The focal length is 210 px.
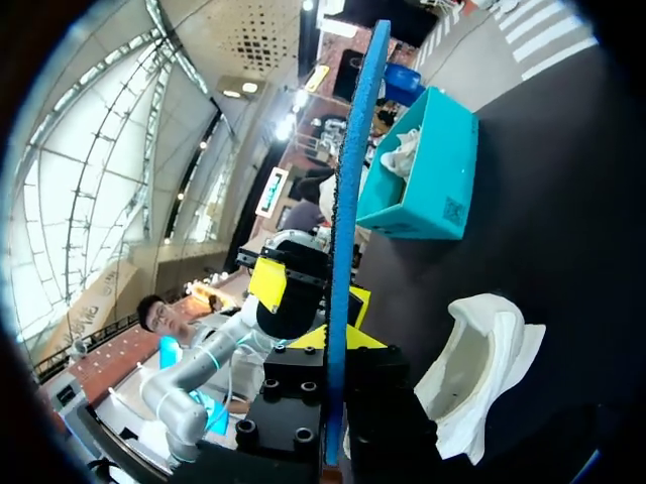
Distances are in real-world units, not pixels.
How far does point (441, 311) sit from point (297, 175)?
7.036 m

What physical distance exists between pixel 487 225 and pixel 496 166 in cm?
11.5

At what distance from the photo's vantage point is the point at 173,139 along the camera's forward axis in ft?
12.165

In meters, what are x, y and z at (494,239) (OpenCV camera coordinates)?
(0.244, -0.013, 0.266)

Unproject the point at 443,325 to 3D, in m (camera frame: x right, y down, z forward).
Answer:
(0.183, 0.133, 0.317)

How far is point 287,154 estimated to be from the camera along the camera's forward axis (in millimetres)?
6403

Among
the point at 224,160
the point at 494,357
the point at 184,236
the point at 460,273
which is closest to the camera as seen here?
the point at 494,357

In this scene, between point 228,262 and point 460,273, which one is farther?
point 228,262

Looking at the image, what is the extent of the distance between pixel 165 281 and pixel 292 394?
691.6 cm

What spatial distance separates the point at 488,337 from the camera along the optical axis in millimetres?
139

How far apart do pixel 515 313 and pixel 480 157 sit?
0.332m

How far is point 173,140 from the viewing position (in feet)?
12.225

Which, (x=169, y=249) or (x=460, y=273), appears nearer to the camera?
(x=460, y=273)

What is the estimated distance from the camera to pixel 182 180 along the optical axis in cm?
469.7

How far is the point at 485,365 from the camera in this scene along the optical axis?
136 millimetres

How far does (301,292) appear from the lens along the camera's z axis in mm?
227

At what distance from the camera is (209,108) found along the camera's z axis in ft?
14.708
